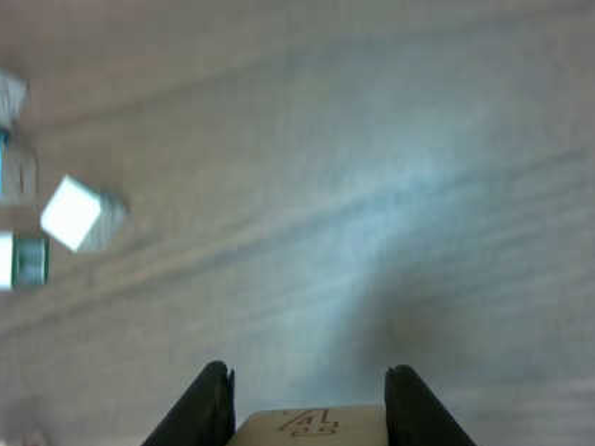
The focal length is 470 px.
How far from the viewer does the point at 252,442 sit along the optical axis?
0.263ft

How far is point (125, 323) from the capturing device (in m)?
0.30

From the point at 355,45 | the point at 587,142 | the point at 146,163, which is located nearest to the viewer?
the point at 587,142

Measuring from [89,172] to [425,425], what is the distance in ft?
0.97

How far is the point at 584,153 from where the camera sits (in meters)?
0.25

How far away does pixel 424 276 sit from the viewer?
0.26m

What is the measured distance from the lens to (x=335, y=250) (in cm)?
27.4

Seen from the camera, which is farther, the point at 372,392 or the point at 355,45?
the point at 355,45

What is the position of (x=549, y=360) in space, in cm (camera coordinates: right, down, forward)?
(13.7, 7.5, 24.3)

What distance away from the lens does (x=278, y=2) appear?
11.71 inches

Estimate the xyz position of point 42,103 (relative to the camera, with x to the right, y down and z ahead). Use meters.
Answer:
(-0.174, -0.082, 0.326)

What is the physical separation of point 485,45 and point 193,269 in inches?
8.74

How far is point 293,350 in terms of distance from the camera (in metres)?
0.27

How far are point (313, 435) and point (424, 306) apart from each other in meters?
0.19

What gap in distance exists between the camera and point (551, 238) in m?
0.25

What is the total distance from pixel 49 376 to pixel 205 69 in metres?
0.22

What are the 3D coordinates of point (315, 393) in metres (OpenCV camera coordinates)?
(0.011, 0.099, 0.268)

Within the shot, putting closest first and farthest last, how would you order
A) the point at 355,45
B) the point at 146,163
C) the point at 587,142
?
1. the point at 587,142
2. the point at 355,45
3. the point at 146,163

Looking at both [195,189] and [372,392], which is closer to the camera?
[372,392]

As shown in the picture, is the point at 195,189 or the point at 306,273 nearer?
the point at 306,273

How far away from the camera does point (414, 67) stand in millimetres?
275

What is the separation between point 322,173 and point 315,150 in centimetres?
1.5

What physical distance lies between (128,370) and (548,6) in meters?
0.34
